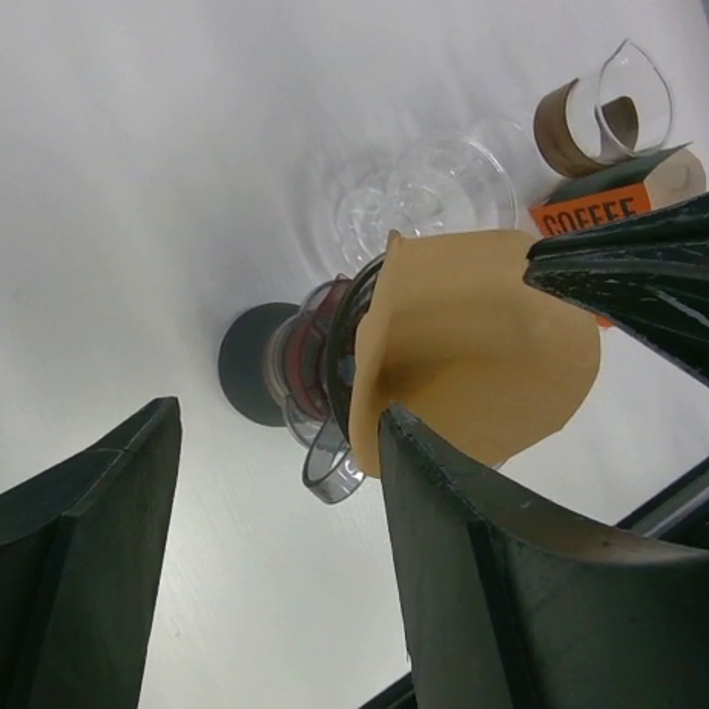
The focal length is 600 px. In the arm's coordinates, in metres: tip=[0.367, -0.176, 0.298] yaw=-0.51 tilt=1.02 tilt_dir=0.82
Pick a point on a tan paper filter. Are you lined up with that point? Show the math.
Tan paper filter: pixel (484, 355)
Going straight down, the gripper lands at: (137, 409)
Offset right in the picture ≈ 0.103 m
Offset up in the picture ≈ 0.022 m
Picture right, in the arm's axes = (cos(yaw), sin(yaw)) = (cos(-0.51), sin(-0.51)) = (0.873, -0.488)
Picture up, in the arm's axes = (-sin(yaw), cos(yaw)) = (0.488, 0.873)
Move = offset right × picture right + offset up × picture up = 0.103 × (0.873, -0.488) + 0.022 × (0.488, 0.873) = (0.101, -0.031) m
Target = tip + move = (0.367, -0.176) + (0.101, -0.031) = (0.468, -0.207) m
Length of the move = √(0.101² + (-0.031)²) = 0.106 m
Lined up (within 0.02 m)? 0.106 ≥ 0.02, so no
